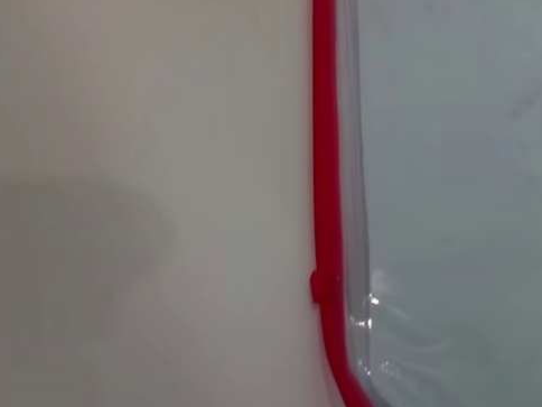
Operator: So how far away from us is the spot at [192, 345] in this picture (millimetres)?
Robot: approximately 226 mm
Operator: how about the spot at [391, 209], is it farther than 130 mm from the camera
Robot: yep
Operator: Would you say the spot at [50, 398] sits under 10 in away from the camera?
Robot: yep
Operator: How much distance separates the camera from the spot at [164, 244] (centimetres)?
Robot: approximately 24.0 cm
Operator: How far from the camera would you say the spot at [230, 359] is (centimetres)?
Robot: approximately 22.7 cm
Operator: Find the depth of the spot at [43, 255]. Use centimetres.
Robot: approximately 22.7 cm
